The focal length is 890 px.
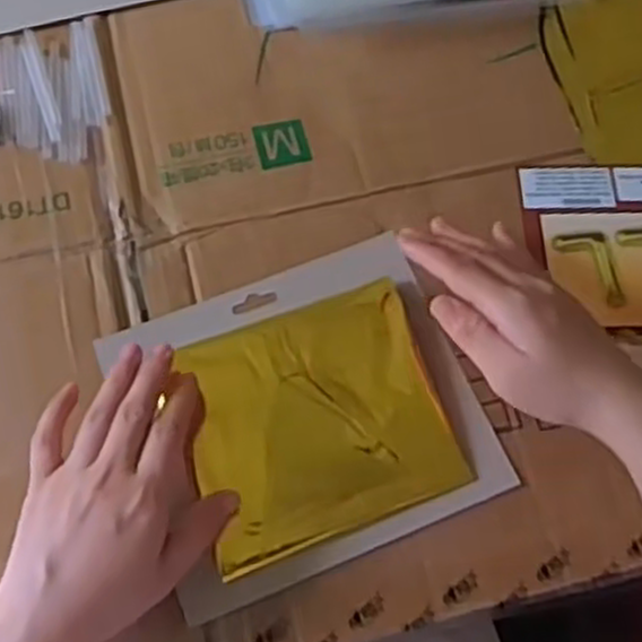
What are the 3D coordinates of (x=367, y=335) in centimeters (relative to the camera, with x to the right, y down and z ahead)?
(2.7, 0.8, 52.6)

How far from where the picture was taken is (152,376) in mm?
470

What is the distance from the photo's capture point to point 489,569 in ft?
1.654

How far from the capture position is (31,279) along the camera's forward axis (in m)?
0.532

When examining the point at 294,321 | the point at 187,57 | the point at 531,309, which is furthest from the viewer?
the point at 187,57

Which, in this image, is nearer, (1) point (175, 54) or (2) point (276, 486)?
(2) point (276, 486)

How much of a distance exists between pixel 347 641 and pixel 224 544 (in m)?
0.082

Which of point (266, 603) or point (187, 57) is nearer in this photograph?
point (266, 603)

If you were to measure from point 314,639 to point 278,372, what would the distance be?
141 mm

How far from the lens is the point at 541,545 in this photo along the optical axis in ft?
1.669

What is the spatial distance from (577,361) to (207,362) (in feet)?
0.654

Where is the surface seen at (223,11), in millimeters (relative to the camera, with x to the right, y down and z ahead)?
(-69, -219, 610)

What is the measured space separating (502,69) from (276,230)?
0.202 metres

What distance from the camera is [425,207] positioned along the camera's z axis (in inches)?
22.09

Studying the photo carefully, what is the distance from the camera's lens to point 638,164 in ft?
1.939

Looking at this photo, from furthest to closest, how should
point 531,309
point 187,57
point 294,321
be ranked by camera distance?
point 187,57 > point 294,321 > point 531,309

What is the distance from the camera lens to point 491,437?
0.520 meters

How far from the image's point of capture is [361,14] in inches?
23.76

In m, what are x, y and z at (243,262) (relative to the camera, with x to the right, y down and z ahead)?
(-0.048, -0.036, 0.545)

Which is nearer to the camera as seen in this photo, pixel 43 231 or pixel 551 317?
pixel 551 317

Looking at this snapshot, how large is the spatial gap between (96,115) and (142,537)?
0.281 m

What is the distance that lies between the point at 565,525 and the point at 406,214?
201 mm

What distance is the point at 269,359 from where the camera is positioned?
51.4 cm
